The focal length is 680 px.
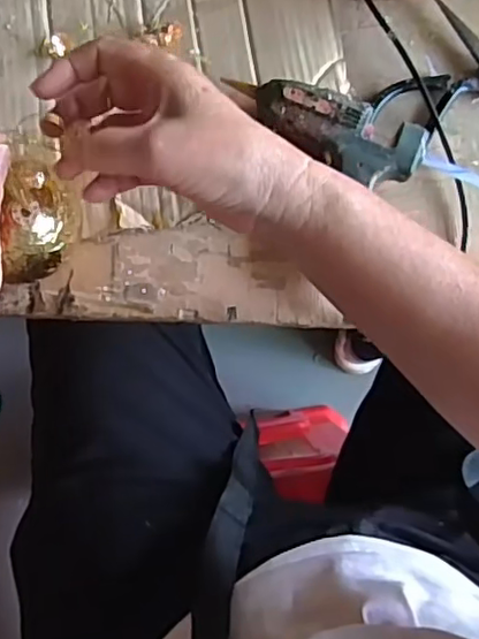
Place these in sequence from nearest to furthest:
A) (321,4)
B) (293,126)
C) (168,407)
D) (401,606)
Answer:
(401,606)
(293,126)
(321,4)
(168,407)

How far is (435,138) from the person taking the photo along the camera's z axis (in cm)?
46.4

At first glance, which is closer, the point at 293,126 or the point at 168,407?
the point at 293,126

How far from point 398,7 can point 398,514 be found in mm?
372

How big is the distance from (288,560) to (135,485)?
13.4 centimetres

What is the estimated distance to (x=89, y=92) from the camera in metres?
0.347

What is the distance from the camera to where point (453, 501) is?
21.43 inches

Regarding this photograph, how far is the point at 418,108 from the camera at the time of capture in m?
0.467

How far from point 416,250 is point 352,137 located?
0.452ft

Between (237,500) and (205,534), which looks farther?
(237,500)

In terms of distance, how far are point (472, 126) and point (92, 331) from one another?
0.328 m

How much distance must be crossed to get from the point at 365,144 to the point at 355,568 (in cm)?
25.4

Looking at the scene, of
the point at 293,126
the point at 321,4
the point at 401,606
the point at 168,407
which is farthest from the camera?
the point at 168,407

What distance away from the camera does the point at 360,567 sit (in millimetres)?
419

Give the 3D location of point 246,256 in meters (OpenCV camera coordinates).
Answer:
(0.005, -0.043, 0.447)

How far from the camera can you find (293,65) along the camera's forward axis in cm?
46.2

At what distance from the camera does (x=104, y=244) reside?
1.442ft

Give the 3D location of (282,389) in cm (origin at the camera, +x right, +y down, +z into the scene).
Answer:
(7.7, 12.4, 126.8)

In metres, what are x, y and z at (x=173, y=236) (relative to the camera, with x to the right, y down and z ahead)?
(-0.044, -0.056, 0.446)

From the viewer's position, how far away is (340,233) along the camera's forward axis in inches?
12.26

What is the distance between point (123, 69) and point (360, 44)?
232 millimetres

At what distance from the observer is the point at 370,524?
486mm

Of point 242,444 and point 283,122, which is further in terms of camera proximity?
point 242,444
